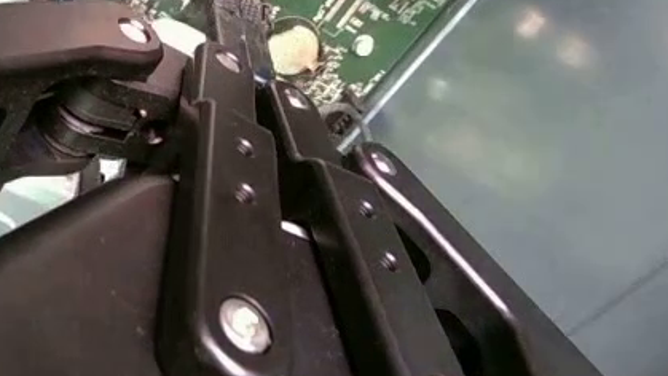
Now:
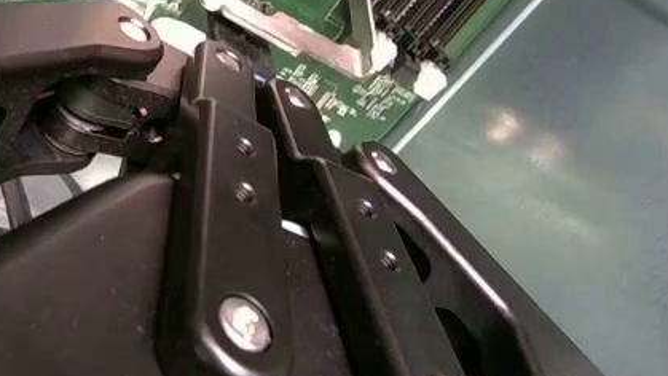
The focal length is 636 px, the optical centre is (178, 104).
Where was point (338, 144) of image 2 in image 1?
[371, 49]
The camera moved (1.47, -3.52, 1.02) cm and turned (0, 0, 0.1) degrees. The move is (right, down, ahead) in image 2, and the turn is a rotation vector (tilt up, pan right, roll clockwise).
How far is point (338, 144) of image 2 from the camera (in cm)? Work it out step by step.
Match in image 1: (371, 49)
Lens distortion: small
Corrected for the turn = (371, 49) rotated by (0, 0, -0.1) degrees = (371, 49)
Shift in y = 49 - 144 = -95 px
Pixels from centre = 49 - 104 = -55 px
Depth = (focal length · move down - pixels from centre · move ahead) / shift = (636 · (-3.52) - (-55) · 1.02) / (-95) = (-2238.72 - (-56.1)) / (-95) = -2182.62 / (-95) = 23.0 cm
